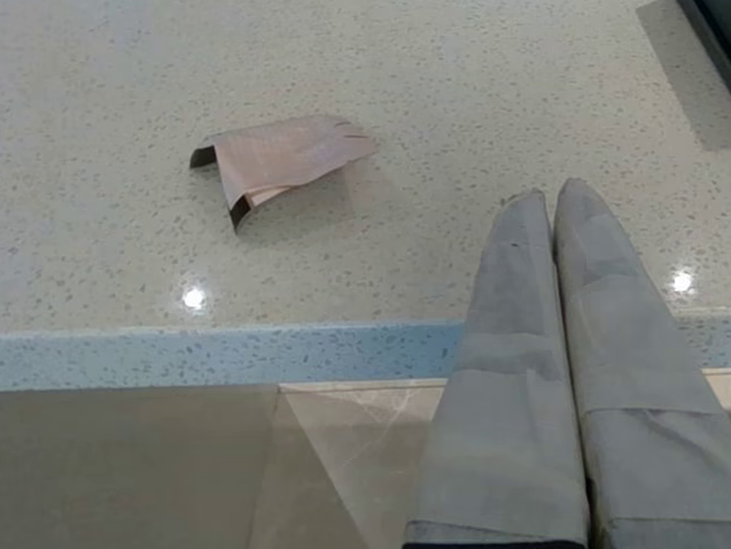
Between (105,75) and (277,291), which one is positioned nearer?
(277,291)

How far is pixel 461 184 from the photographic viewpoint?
1.244ft

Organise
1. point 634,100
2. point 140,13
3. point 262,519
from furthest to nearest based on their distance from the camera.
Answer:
1. point 262,519
2. point 140,13
3. point 634,100

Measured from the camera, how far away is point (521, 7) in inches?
20.19

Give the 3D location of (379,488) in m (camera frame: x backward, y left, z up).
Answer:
(-1.204, -0.025, -0.339)

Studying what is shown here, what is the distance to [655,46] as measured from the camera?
1.507ft

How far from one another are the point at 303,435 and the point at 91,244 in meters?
0.96

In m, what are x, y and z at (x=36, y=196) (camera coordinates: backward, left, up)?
(-0.406, 0.164, 0.040)

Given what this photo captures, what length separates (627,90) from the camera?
0.43m

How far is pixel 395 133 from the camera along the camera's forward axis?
0.42 m

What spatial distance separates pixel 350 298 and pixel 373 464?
0.95 meters

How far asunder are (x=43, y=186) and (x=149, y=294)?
0.11 metres

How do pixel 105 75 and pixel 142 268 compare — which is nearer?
pixel 142 268

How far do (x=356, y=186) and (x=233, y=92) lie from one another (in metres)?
0.12

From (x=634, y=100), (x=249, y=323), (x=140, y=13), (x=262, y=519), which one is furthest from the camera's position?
(x=262, y=519)

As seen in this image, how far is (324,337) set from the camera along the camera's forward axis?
325 millimetres

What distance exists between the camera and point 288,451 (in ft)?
4.17

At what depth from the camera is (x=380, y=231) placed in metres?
0.36

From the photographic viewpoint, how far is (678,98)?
0.41 m

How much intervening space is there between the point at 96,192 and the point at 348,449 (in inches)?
36.35

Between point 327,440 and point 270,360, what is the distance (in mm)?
970

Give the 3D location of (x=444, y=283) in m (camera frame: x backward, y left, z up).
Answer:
(-0.332, -0.036, -0.004)

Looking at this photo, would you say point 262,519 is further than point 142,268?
Yes
